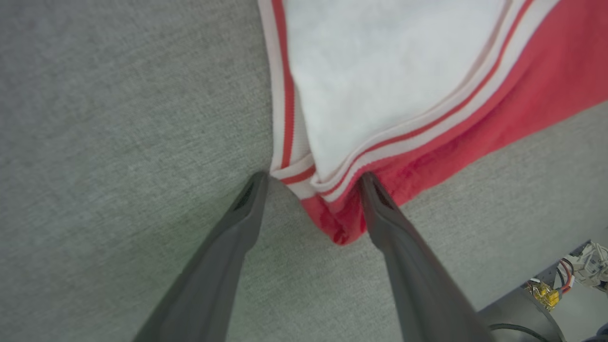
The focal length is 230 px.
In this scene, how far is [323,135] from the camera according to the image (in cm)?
8.8

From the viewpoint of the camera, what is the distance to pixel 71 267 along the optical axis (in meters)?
0.091

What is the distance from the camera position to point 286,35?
78 millimetres

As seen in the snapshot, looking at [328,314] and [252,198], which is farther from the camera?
[328,314]

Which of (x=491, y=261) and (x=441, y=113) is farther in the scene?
(x=491, y=261)

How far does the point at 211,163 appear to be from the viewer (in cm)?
8.7

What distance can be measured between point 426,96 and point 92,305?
6.66 inches

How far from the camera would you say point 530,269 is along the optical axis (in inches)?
5.91

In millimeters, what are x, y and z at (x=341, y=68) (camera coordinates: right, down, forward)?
(14, -34, 84)

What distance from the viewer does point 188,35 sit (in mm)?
75

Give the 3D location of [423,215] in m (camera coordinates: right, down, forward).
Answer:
(0.058, 0.026, 0.112)

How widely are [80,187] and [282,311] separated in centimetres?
10.3

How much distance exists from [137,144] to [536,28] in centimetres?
16.1

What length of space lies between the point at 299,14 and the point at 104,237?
11.2cm

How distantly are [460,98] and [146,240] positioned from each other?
0.141 metres

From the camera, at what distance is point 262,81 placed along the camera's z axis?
0.270 feet

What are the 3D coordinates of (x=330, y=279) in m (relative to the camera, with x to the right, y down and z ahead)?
(0.013, 0.058, 0.115)

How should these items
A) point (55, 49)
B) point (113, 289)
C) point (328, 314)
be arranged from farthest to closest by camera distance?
point (328, 314) → point (113, 289) → point (55, 49)

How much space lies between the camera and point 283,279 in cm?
10.9

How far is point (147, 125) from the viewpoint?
0.080 m

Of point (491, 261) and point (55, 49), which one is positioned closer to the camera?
point (55, 49)

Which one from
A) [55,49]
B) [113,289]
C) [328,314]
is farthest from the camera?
[328,314]

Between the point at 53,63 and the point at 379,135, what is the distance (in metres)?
0.116
